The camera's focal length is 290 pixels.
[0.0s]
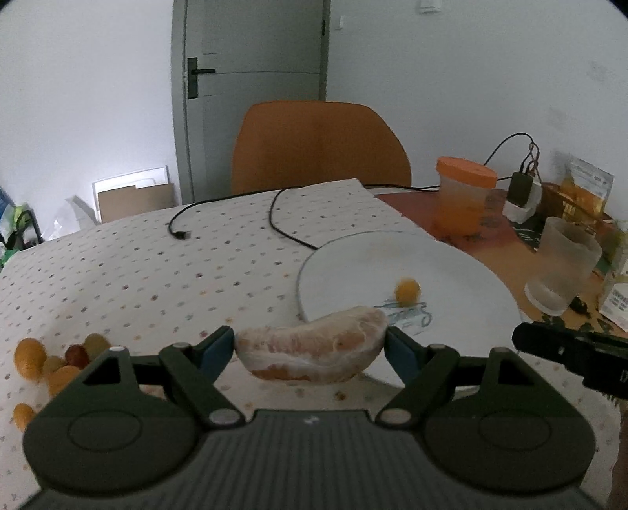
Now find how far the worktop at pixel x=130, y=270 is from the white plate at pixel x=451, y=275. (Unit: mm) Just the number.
365
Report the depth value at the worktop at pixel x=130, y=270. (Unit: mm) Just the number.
299
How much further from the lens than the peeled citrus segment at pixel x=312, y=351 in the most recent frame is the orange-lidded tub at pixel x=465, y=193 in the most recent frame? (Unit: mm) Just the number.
260
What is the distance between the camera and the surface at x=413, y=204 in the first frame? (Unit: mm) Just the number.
507
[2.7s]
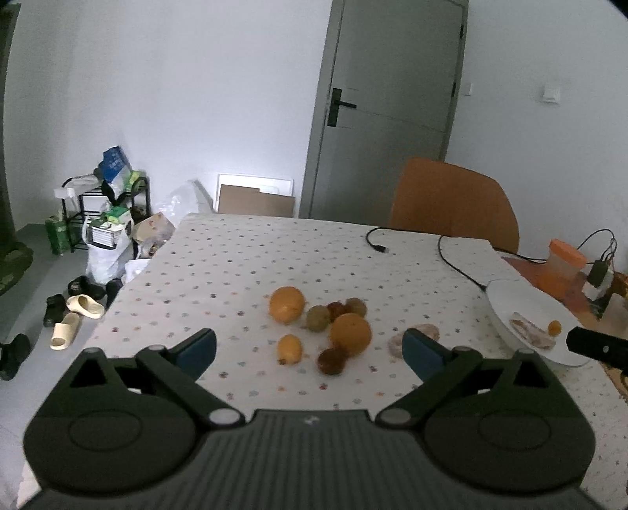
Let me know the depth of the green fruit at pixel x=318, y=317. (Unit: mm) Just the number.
300
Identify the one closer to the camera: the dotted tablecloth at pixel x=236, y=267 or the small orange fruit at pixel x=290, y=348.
small orange fruit
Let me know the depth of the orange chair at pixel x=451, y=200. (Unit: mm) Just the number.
812
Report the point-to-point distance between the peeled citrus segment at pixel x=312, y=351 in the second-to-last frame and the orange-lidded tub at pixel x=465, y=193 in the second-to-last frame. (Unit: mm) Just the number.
370
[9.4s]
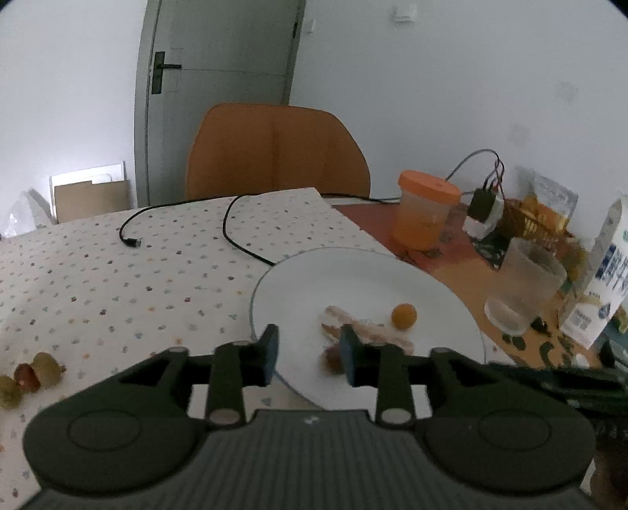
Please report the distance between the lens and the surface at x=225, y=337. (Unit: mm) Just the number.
232
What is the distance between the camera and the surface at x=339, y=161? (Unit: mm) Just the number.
728
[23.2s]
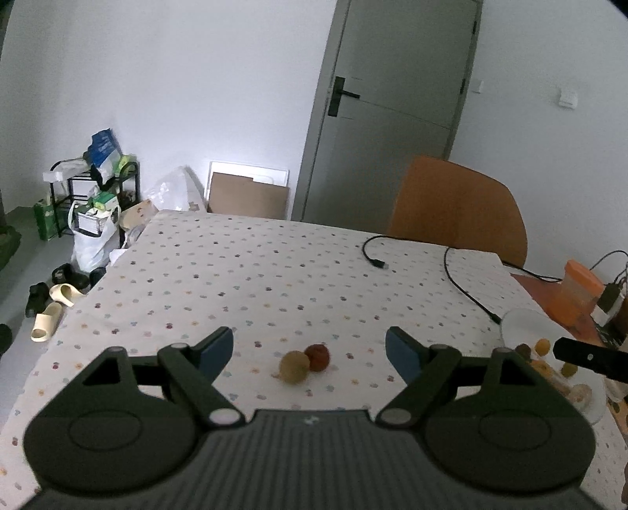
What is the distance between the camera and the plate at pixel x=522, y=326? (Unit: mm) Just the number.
322
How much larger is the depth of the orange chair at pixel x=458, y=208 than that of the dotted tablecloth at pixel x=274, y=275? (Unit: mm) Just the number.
375
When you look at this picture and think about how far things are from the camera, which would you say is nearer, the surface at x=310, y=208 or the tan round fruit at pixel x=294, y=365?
tan round fruit at pixel x=294, y=365
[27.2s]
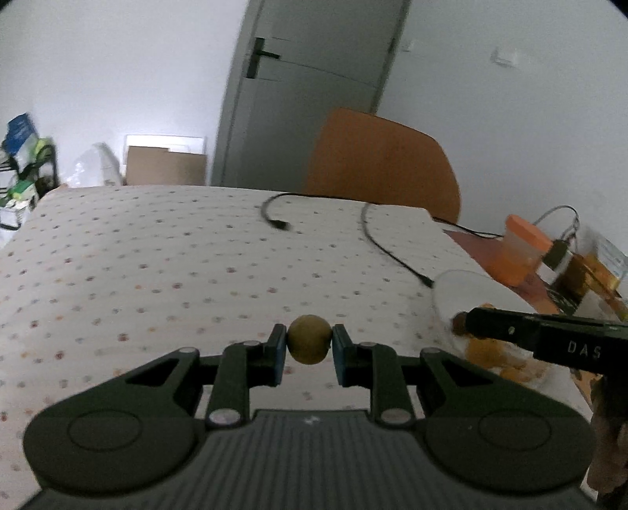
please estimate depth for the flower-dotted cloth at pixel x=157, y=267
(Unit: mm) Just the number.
253
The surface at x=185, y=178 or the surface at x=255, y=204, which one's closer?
surface at x=255, y=204
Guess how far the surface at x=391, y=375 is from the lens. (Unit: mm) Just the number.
80
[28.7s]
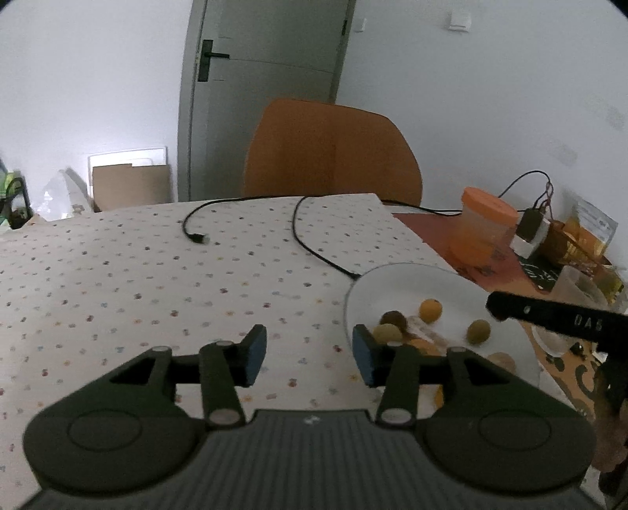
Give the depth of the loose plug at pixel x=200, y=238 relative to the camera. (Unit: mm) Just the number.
340
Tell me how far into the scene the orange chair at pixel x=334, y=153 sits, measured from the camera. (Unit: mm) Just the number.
696
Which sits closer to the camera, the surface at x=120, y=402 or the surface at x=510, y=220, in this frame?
surface at x=120, y=402
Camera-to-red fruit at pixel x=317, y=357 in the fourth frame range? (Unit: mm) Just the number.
244
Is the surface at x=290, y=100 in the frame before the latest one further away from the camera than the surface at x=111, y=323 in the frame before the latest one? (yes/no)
yes
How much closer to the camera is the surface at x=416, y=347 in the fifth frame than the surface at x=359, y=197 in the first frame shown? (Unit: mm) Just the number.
244
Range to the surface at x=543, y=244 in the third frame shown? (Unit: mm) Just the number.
501
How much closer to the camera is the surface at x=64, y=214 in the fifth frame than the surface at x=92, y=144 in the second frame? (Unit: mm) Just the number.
1140
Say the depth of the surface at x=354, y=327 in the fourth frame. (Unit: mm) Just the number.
309
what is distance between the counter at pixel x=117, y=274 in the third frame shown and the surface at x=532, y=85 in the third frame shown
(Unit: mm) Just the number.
963
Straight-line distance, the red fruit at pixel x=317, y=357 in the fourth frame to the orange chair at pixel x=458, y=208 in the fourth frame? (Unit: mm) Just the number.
679
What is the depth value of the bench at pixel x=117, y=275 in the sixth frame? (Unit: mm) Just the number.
266
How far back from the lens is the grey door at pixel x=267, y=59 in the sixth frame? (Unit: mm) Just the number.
1251
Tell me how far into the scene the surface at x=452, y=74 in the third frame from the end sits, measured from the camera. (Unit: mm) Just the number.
1332
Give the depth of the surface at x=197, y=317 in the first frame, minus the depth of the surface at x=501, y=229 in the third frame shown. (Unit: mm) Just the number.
-336
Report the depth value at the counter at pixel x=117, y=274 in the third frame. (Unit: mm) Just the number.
269
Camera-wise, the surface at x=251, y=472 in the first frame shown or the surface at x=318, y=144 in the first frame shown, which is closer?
surface at x=251, y=472 in the first frame shown
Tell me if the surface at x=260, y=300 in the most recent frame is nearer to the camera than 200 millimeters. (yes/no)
no
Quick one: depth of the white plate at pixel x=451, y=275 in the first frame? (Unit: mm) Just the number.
288
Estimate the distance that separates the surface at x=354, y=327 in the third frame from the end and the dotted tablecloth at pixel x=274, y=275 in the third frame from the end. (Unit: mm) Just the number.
120
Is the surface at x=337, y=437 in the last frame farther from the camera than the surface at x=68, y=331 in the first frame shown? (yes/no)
no
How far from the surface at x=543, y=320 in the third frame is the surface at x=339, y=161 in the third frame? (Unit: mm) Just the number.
600
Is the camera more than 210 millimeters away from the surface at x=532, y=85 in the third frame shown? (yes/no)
yes
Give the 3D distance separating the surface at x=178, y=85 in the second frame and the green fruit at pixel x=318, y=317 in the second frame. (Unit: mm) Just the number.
1708
